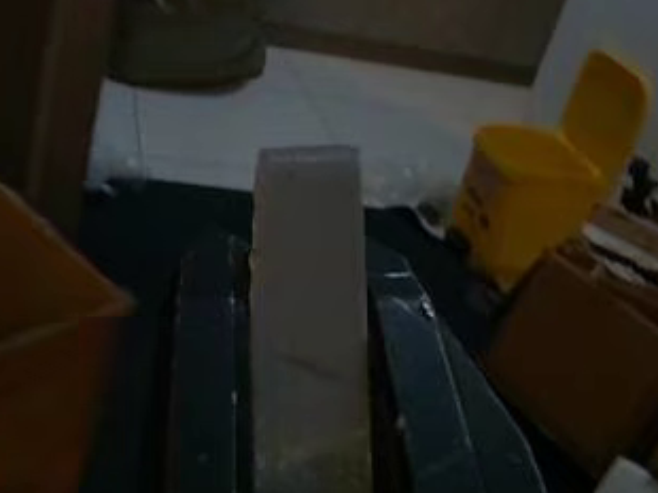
Estimate the distance between the camera and the spot at (633, 321).
132.9 centimeters from the camera.
Is the spot at (77, 177) at less than 50 centimeters from the camera?
no
The spot at (251, 370) is how far from the camera?
Roughly 7.9 centimeters from the viewpoint.
Between the spot at (83, 79) and the spot at (372, 249), what's closest to the camera?
I'd say the spot at (372, 249).
distance the spot at (633, 321) and the spot at (83, 79)
The distance is about 88.3 centimeters.
